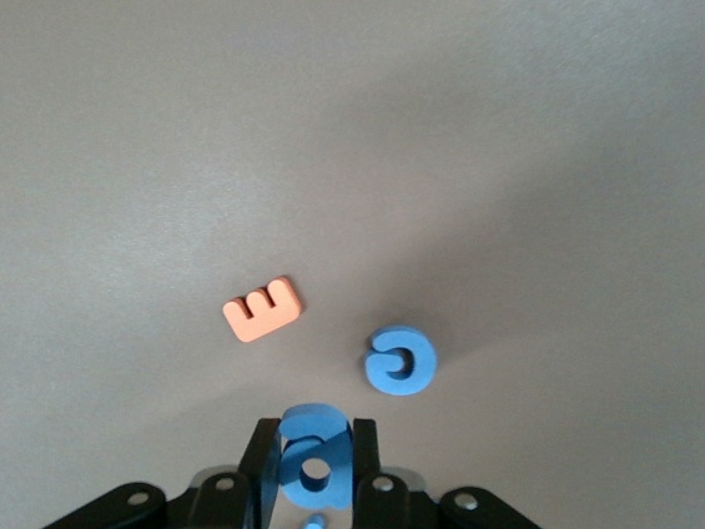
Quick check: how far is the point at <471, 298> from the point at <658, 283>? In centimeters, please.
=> 8 centimetres
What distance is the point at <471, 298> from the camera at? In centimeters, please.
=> 22 centimetres
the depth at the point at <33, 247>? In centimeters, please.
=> 22 centimetres
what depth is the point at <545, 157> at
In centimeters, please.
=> 21 centimetres
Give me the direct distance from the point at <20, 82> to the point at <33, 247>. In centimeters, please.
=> 7 centimetres
